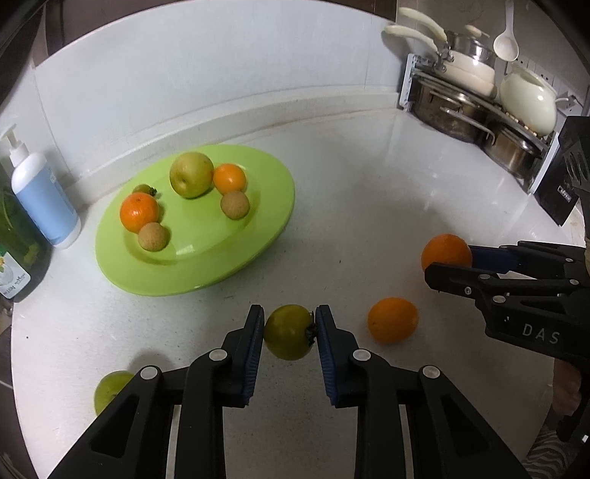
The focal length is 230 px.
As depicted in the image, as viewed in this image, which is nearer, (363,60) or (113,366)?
(113,366)

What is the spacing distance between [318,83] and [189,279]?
0.414 m

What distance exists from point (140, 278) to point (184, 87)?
27.2 centimetres

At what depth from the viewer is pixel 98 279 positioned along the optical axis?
0.171 metres

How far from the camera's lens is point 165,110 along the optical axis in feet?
0.858

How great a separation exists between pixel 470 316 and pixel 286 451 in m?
0.179

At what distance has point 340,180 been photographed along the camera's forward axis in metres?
0.267

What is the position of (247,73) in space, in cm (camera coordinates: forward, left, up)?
(29.4, 7.2, 26.3)

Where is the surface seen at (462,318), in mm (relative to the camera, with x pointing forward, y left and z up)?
(152, -144, -65)

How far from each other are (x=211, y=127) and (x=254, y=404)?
13.93 inches

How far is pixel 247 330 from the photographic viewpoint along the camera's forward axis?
9.2 cm

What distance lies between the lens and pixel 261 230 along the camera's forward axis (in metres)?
0.190

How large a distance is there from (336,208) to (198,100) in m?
0.261

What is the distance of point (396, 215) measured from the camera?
230 mm

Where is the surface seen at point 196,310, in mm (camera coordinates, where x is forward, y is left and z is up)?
(159, 74, -53)

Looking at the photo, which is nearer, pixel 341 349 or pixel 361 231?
pixel 341 349

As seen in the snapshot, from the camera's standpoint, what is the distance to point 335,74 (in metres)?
0.376

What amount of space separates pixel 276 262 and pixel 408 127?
44.1cm

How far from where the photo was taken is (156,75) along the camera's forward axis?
0.216 meters

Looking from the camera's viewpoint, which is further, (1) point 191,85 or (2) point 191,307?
(1) point 191,85

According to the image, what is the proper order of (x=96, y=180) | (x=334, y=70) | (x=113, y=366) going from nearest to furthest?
(x=113, y=366), (x=96, y=180), (x=334, y=70)

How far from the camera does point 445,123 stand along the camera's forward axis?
408mm

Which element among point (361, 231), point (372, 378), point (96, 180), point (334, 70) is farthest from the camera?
point (334, 70)
